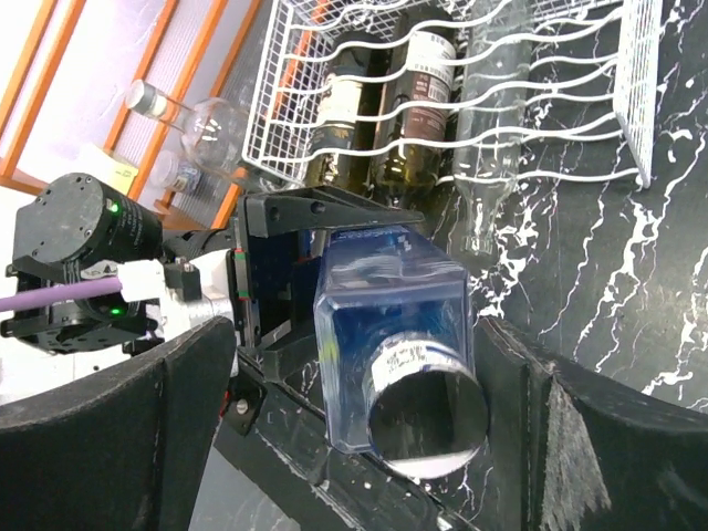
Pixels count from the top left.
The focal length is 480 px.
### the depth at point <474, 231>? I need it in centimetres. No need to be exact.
That's 49cm.

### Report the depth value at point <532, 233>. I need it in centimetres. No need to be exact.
Roughly 46cm.

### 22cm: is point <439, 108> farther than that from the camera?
yep

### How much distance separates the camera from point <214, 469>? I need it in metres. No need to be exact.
It's roughly 0.66m from the lens.

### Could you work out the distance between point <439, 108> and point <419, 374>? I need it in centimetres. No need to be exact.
My estimate is 44cm.

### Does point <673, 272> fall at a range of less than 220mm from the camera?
nope

